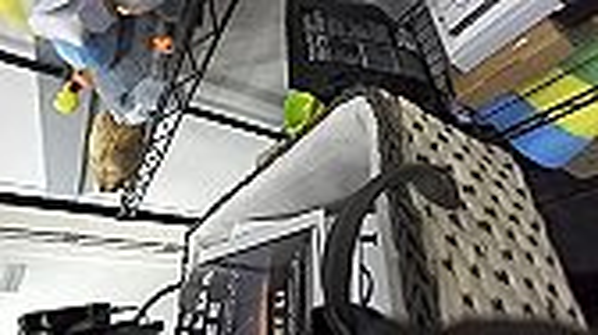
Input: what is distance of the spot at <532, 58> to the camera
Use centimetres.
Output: 37.5 centimetres.
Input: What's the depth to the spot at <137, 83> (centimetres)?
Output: About 41.9 centimetres.
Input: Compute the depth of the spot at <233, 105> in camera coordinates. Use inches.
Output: The camera is 36.5 inches from the spot at <233, 105>.
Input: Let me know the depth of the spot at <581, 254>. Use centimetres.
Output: Its depth is about 76.9 centimetres.
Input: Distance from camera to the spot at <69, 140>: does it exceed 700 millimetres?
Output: Yes.
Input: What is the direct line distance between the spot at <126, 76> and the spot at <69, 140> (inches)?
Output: 29.5 inches
